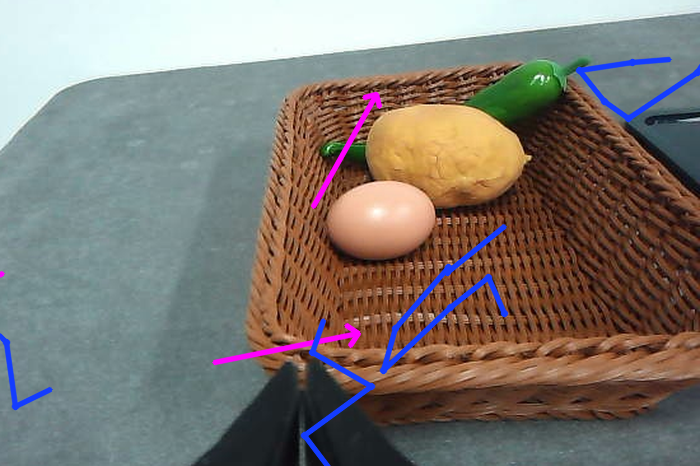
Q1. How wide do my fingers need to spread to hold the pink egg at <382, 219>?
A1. 2.3 inches

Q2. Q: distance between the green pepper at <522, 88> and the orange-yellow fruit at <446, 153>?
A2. 3.4 inches

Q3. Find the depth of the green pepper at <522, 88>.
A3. 14.6 inches

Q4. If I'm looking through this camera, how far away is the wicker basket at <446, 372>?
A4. 7.5 inches

